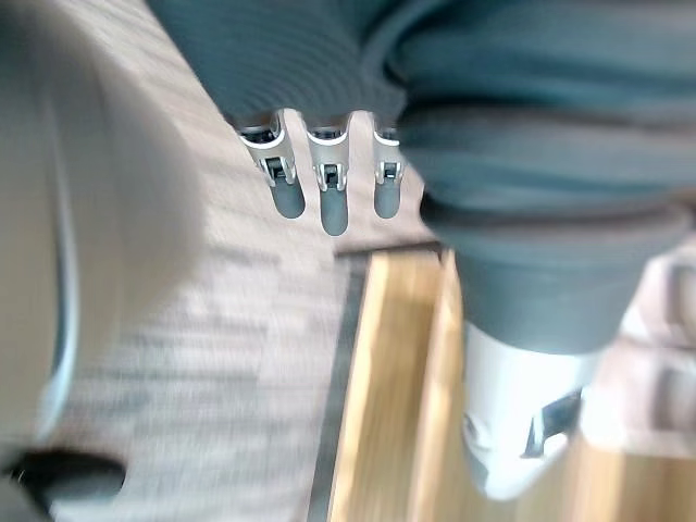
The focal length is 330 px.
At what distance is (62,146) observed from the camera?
0.419ft

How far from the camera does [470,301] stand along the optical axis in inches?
2.61

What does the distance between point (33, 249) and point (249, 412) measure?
0.490 metres

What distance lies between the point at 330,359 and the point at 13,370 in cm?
51.2

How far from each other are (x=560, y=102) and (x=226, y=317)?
1.765 feet

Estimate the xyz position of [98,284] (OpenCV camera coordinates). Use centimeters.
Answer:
(-12.0, 0.7, 15.0)

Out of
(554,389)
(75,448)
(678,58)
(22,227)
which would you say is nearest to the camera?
(678,58)

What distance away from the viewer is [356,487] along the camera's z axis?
1.737 ft

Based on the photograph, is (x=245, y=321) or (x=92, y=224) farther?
(x=245, y=321)

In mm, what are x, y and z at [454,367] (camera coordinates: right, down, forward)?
(112, 114, 384)

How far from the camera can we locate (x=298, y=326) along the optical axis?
58.0 cm

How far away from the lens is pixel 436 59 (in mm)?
45

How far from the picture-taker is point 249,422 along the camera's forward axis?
53.8cm

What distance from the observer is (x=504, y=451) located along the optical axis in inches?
2.85

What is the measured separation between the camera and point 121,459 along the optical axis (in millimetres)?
447

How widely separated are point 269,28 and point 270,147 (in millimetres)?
60

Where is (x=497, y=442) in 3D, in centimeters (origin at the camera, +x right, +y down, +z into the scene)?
(3.0, 3.8, 7.2)

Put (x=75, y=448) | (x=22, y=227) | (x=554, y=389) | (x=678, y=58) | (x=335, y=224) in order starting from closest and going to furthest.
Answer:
(x=678, y=58), (x=554, y=389), (x=22, y=227), (x=335, y=224), (x=75, y=448)

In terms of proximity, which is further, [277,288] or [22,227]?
[277,288]

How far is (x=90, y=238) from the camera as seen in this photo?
0.467 ft

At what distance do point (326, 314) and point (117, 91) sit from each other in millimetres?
497

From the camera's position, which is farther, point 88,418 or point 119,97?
point 88,418

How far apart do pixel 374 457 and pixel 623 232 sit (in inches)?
22.90
